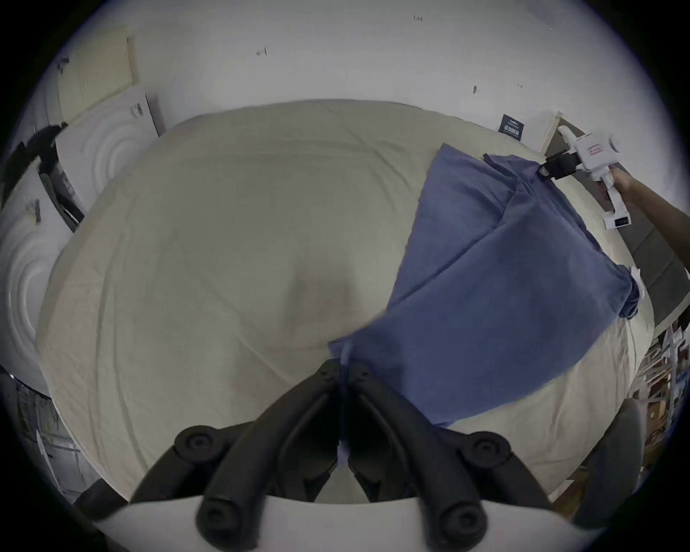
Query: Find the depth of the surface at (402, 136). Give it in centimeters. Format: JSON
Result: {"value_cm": 34.3}
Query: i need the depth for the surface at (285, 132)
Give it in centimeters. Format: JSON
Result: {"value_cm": 33.2}
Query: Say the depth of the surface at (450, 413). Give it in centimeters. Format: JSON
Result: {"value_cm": 10.4}
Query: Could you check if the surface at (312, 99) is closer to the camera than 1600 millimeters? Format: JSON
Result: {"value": true}
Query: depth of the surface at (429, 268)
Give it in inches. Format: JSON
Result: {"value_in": 6.4}
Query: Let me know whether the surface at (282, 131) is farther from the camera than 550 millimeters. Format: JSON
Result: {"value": false}
